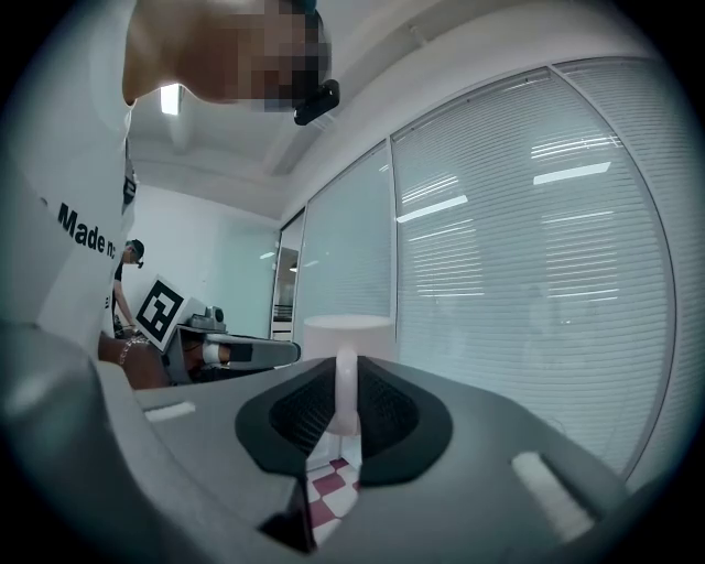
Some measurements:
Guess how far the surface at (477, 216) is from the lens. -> About 0.56 m from the camera.
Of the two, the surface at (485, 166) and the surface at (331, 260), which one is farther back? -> The surface at (331, 260) is further.
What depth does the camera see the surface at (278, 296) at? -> Approximately 2.63 m.
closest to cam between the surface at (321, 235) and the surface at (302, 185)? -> The surface at (321, 235) is closer.
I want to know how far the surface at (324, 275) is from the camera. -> The depth is 1.36 m.
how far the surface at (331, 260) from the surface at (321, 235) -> Close to 0.36 m.
